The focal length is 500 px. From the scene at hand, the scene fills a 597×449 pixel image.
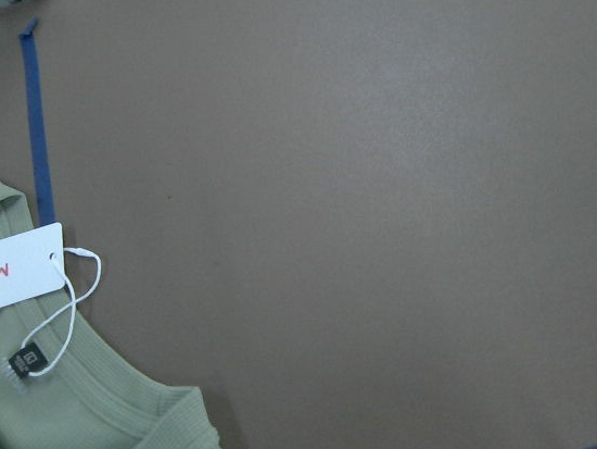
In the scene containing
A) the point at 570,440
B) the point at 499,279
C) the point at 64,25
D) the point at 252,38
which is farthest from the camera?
the point at 64,25

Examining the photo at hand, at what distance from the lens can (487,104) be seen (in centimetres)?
27.3

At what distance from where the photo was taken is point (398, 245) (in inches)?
10.02

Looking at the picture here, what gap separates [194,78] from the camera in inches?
12.25

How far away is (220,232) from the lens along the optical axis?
273mm

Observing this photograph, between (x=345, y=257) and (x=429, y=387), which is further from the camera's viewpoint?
(x=345, y=257)

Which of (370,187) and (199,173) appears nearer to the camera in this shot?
(370,187)

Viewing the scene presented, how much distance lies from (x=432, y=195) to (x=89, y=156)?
0.203m

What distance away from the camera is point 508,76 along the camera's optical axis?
27.7 centimetres

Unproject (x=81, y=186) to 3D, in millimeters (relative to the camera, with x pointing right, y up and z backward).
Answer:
(-128, 23, -298)

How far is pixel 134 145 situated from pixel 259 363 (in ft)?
0.496

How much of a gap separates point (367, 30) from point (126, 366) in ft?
0.766

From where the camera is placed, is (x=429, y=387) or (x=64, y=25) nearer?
(x=429, y=387)

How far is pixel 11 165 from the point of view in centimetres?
31.2

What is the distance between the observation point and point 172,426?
0.785 feet

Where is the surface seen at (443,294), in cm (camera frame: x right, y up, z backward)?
(7.0, -3.3, -24.3)

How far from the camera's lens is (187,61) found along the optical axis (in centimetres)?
31.7

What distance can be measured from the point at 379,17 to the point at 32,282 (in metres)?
0.254

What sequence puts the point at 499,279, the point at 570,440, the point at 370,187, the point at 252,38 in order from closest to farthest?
1. the point at 570,440
2. the point at 499,279
3. the point at 370,187
4. the point at 252,38

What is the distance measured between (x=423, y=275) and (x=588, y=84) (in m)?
0.140

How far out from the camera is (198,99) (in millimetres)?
305

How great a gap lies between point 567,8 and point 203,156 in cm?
22.8

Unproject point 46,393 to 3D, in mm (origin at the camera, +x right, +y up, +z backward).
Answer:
(-127, -85, -257)
